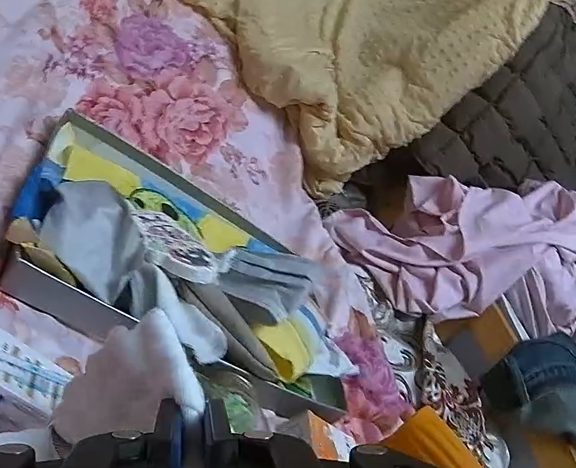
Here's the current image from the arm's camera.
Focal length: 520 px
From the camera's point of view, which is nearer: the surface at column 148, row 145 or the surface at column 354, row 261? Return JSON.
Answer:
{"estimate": "surface at column 148, row 145"}
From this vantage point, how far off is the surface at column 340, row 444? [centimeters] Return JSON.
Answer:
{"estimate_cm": 46.3}
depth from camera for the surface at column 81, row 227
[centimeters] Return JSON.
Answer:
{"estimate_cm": 38.2}
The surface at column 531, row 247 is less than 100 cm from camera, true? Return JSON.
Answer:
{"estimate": true}
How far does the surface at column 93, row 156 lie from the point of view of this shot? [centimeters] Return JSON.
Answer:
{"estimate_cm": 53.2}
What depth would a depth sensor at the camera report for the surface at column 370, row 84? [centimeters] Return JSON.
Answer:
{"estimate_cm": 93.5}
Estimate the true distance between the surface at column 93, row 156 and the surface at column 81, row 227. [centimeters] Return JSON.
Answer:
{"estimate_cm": 17.7}
